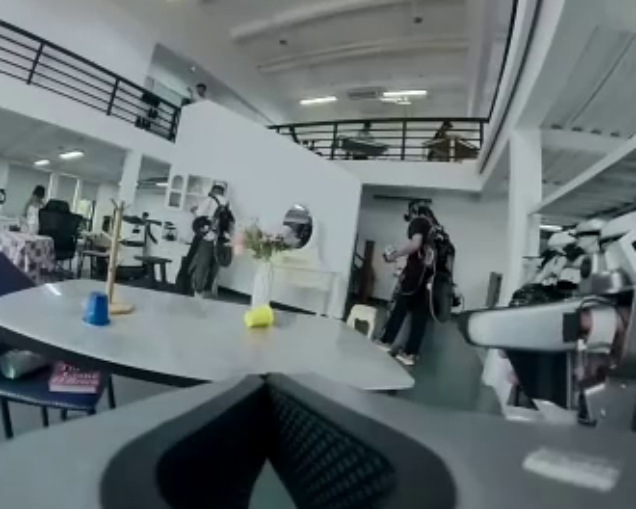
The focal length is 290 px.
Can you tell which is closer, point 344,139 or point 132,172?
point 132,172

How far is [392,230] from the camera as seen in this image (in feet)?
19.69

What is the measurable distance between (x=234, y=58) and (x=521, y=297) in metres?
7.94

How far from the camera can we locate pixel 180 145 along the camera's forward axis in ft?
16.96

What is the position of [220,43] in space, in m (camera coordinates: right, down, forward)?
(-2.257, -5.343, 5.976)

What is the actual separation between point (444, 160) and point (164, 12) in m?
6.51

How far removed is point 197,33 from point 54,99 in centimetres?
388.3

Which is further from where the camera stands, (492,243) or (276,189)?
(492,243)

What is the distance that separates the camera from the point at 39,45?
253.1cm

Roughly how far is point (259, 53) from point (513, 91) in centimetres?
688.5

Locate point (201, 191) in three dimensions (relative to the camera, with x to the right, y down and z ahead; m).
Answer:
(-1.901, -1.037, 4.450)

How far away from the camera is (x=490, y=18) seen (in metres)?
3.51

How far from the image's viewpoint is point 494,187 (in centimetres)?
449.0

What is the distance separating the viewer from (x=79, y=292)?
0.81m

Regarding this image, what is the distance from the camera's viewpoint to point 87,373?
2.450 ft

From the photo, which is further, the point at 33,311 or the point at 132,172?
the point at 132,172

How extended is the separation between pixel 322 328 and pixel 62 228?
406.0 centimetres

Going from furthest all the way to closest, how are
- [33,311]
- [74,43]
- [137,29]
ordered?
1. [137,29]
2. [74,43]
3. [33,311]

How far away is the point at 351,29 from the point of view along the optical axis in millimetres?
5808

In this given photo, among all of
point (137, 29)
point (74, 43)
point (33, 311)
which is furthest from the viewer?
point (137, 29)

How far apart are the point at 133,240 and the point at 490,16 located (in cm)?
671.0

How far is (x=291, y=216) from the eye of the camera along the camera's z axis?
3.73 meters

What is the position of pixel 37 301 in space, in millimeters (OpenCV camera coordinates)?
(-802, 156, 605)
